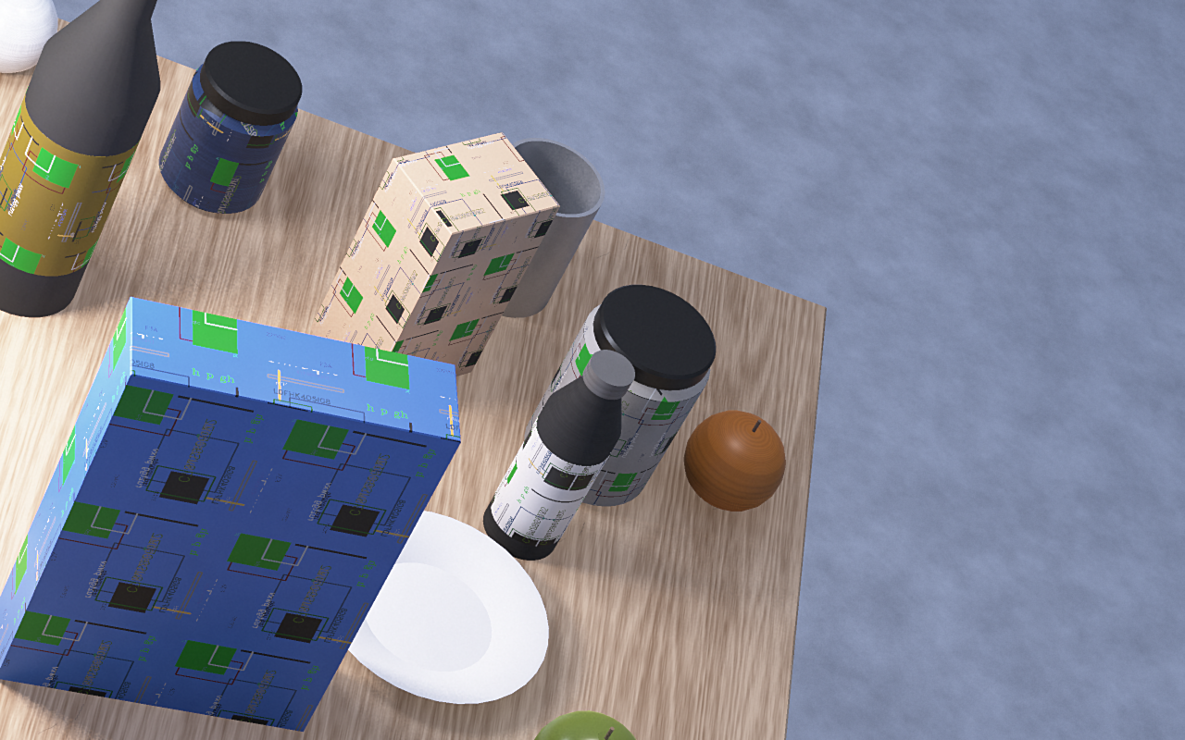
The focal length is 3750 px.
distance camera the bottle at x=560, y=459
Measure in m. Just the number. 2.36
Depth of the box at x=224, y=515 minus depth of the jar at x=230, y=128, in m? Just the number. -0.36
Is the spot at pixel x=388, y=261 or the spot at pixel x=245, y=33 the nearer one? spot at pixel x=388, y=261
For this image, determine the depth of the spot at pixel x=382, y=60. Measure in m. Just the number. 3.68
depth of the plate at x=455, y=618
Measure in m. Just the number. 2.36
